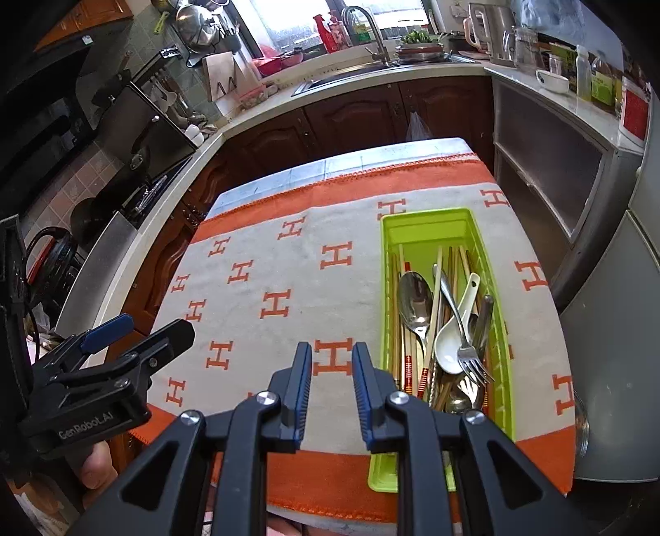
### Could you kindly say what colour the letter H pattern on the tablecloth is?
Orange

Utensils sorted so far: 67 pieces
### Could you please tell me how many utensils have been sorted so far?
So far, 67 pieces have been sorted.

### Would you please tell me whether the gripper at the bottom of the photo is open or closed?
The gripper is open.

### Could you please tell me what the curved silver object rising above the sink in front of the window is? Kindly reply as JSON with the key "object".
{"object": "faucet"}

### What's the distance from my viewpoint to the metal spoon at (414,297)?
25.1 centimeters.

